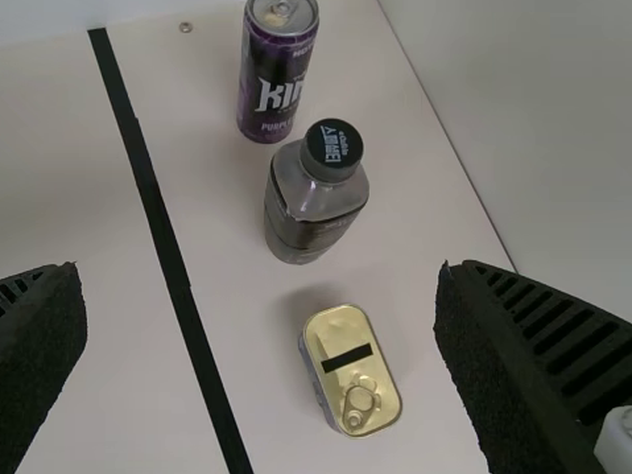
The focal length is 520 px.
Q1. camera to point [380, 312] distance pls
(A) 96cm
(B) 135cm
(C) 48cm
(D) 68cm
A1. C

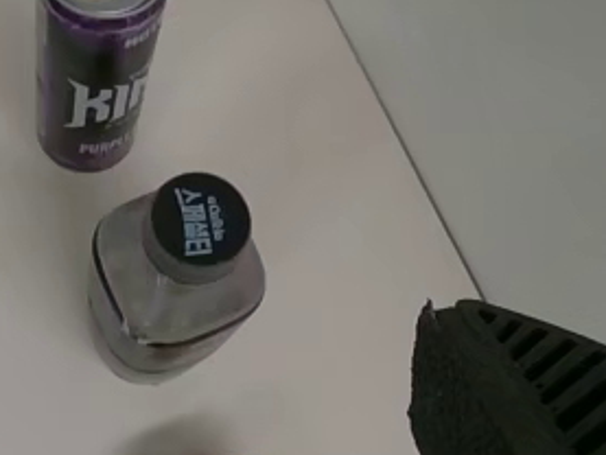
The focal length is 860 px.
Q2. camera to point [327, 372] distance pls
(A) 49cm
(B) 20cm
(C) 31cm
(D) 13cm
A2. A

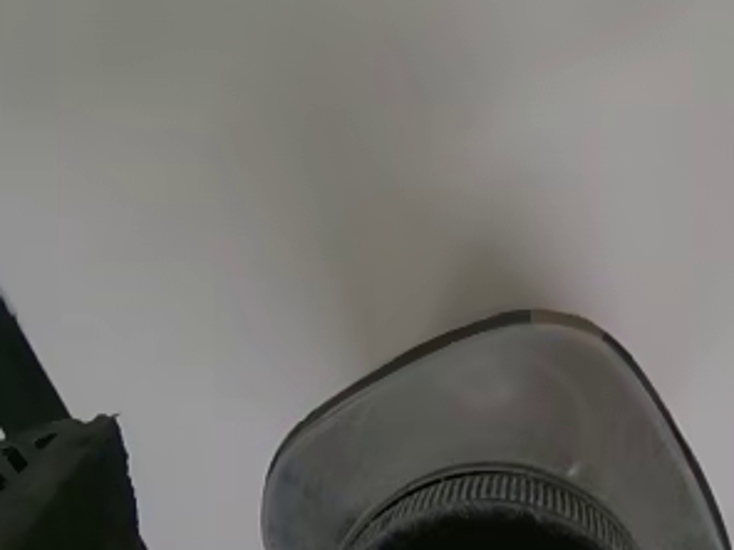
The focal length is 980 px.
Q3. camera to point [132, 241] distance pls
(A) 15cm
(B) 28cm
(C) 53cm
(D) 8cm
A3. B

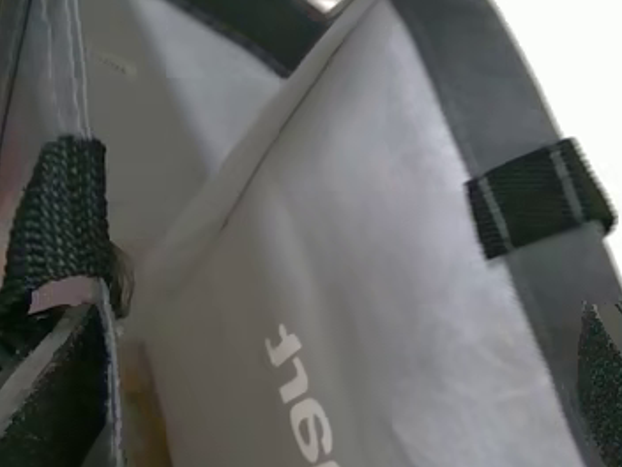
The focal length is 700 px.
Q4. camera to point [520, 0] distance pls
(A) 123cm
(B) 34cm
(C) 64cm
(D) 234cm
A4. C

